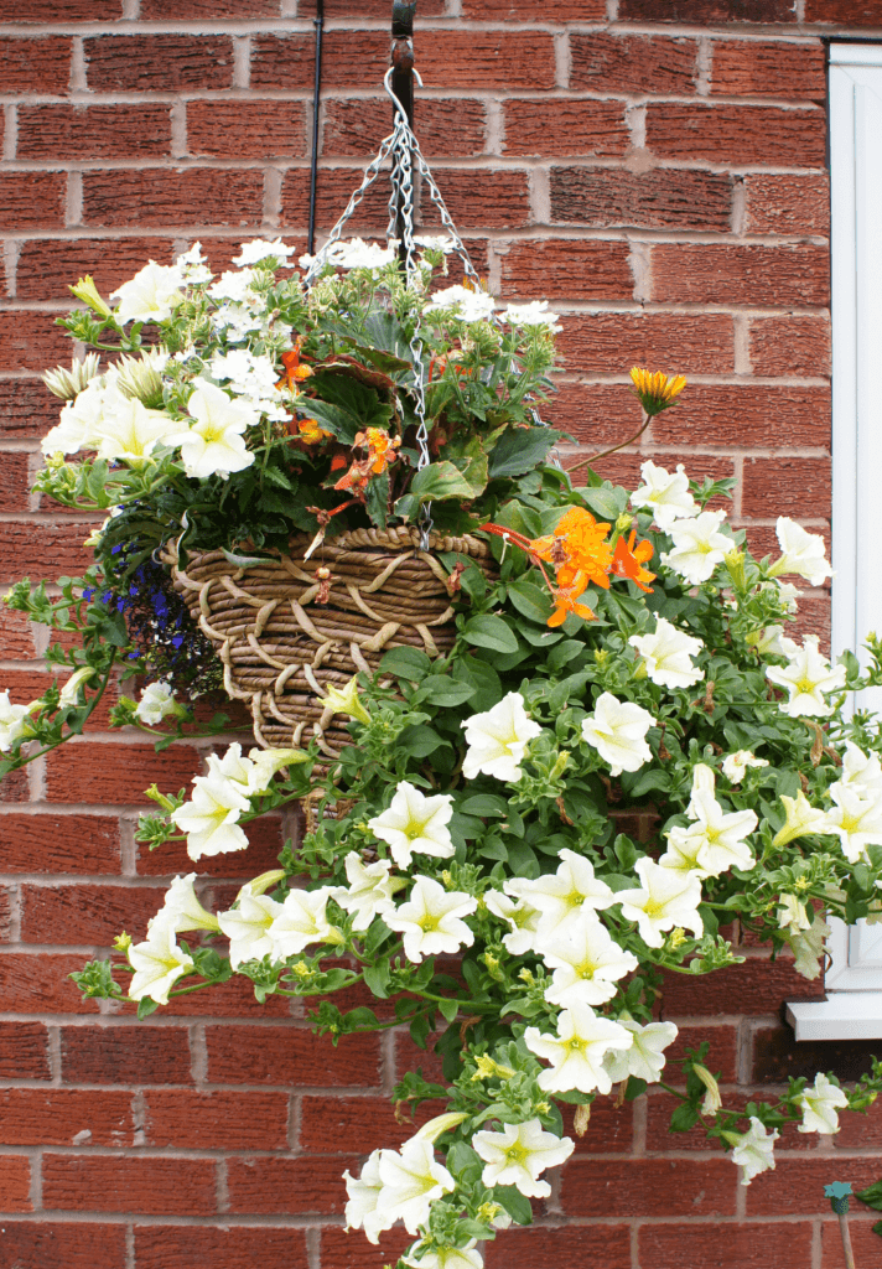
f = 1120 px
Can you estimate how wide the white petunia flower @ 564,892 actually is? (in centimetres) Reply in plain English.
The estimated width of the white petunia flower @ 564,892 is 8.6cm.
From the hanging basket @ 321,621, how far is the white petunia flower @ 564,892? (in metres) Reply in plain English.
distance from the hanging basket @ 321,621 to the white petunia flower @ 564,892 is roughly 0.313m
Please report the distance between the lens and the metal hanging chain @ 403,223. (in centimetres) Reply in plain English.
The camera sees the metal hanging chain @ 403,223 at a depth of 129.3cm.
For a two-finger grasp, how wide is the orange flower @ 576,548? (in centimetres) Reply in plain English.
In reality, the orange flower @ 576,548 is 6.4cm wide.
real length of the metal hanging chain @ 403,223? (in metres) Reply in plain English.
In real life, the metal hanging chain @ 403,223 is about 0.517m long.
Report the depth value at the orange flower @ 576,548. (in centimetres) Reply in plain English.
From where the picture was taken, the orange flower @ 576,548 is about 97.3cm away.
